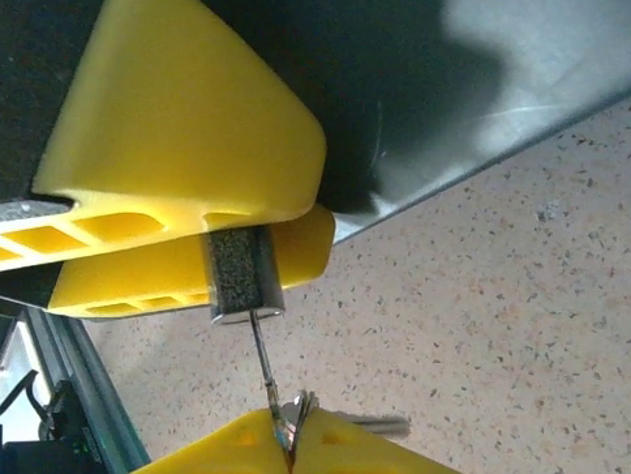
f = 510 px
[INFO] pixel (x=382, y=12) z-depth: 67 mm
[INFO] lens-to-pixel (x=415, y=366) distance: 248 mm
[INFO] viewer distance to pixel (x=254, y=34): 86 mm
